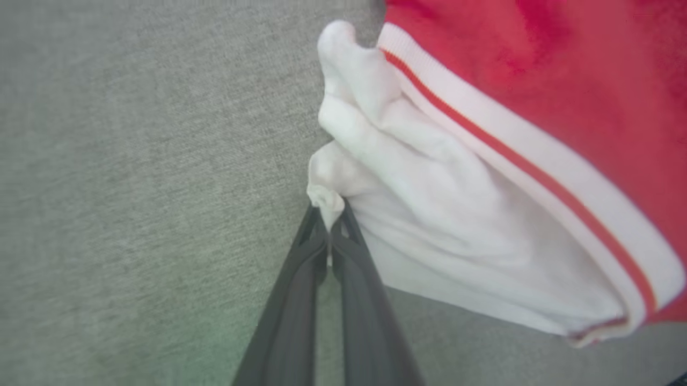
pixel (x=528, y=89) depth:
10 cm.
pixel (x=329, y=191) depth:
9 cm.
pixel (x=77, y=304) depth:
9 cm.
